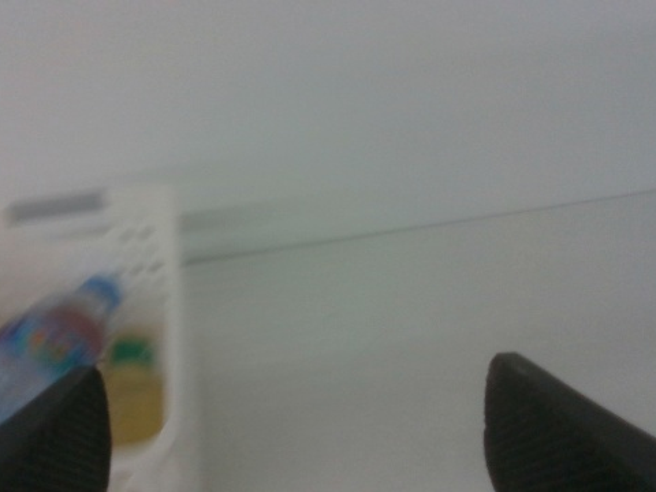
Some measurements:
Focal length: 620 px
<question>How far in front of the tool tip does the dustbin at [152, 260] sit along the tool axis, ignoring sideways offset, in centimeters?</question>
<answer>35.6 cm.</answer>
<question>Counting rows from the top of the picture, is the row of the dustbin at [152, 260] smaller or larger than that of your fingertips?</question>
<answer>Smaller.</answer>
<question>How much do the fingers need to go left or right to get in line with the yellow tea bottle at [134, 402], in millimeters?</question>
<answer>104 mm left.</answer>
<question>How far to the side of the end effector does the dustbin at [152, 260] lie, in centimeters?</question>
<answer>10.3 cm left.</answer>
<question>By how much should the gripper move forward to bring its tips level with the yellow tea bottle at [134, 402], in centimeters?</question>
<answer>26.7 cm.</answer>
